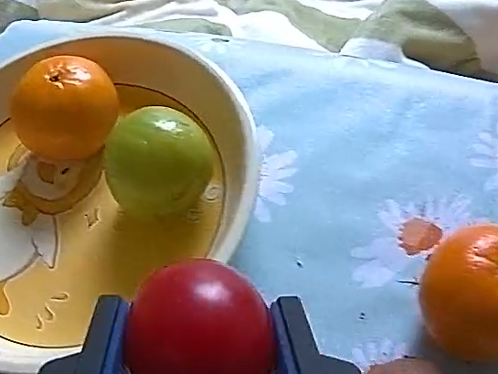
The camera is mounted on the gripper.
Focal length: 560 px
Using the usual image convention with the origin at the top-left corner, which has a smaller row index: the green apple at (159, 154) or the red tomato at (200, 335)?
the green apple

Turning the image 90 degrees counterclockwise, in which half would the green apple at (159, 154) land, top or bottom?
bottom

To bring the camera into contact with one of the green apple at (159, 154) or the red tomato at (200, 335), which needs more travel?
the green apple

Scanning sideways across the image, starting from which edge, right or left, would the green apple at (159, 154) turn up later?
right

